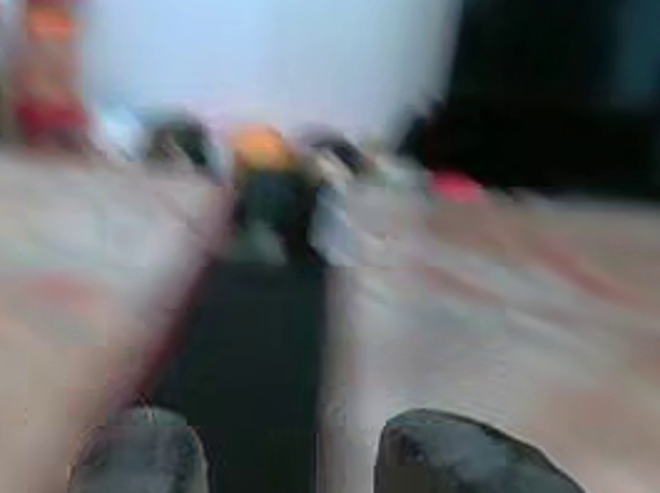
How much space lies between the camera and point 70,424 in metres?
0.369

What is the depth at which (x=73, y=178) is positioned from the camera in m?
0.836

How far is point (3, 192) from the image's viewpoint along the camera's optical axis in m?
0.773

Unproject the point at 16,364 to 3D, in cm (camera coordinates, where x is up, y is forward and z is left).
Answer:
(-5.1, 41.9, 13.5)

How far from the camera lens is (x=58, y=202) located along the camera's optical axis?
0.772 m

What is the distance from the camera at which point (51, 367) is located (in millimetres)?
421

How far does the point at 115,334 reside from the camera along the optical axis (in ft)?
1.537

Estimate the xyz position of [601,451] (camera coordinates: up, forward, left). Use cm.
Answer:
(-8.2, 40.9, -10.6)

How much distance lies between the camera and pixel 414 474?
0.292ft

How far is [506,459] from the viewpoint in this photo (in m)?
0.081

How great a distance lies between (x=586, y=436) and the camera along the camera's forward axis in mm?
421
